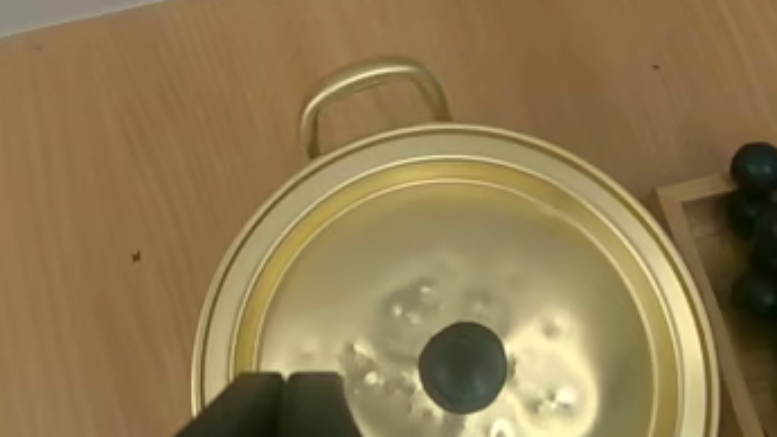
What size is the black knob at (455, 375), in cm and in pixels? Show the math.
True size ≈ 2.8 cm
Endpoints: (432, 399), (495, 337)
Size in the image = sqrt((495 - 432)^2 + (399 - 337)^2) = 88 px
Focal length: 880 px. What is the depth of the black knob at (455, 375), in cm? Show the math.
Distance = focal length * true size / size in the image = 880 * 2.8 / 88 = 28.0 cm
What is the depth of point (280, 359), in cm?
29.0
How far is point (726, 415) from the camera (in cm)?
33.9
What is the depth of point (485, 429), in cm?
27.7
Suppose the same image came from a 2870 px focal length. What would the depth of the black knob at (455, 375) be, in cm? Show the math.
Distance = focal length * true size / size in the image = 2870 * 2.8 / 88 = 91.3 cm
